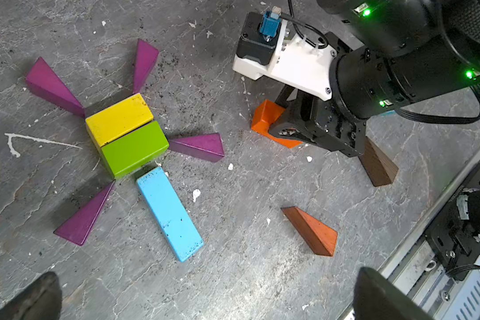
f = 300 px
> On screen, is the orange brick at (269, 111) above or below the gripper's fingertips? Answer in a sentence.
In the camera image, the orange brick at (269, 111) is above the gripper's fingertips.
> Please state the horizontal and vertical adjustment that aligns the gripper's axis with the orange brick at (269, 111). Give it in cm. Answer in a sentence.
The in-plane displacement from the gripper axis to the orange brick at (269, 111) amounts to 7.4 cm right and 6.0 cm down.
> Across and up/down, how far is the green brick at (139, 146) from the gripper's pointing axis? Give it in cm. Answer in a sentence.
To center the green brick at (139, 146) on the tool axis, the gripper moves 6.5 cm left and 6.1 cm down.
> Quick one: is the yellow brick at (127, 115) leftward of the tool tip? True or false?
True.
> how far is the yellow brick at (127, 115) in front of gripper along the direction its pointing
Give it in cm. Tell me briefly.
Something like 20.3 cm.
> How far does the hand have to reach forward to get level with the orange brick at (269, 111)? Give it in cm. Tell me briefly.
Looks like 25.9 cm.
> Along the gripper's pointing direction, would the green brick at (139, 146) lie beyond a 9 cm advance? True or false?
True.
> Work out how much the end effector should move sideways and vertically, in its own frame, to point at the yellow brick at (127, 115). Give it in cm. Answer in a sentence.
It's 7.9 cm left and 3.8 cm down in the gripper's frame.
